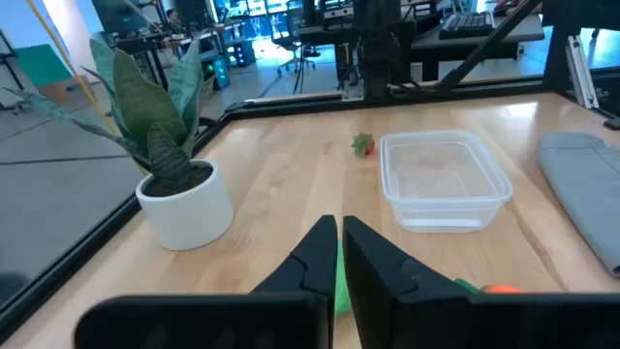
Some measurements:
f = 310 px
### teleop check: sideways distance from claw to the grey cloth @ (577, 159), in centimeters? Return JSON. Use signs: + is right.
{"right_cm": 32.3}

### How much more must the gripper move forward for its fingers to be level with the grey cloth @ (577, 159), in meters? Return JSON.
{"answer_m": 0.280}

